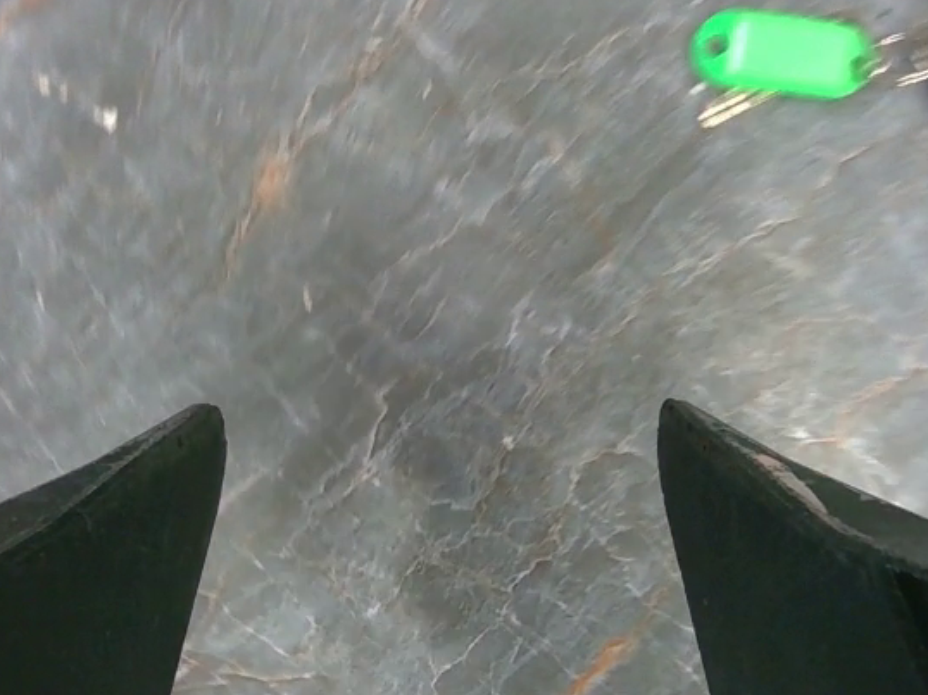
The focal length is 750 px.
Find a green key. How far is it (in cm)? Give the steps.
Location: (768, 50)
Opposite edges: (692, 43), (879, 64)
Span in the image = √((879 − 692)² + (64 − 43)²) = 188 px
True span ≈ 5.2 cm
Distance from the camera = focal length × true span ÷ span in the image = 750 × 5.2 ÷ 188 = 20.7 cm
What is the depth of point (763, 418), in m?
0.21
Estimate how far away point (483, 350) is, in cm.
21.4
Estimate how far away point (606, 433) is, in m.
0.21
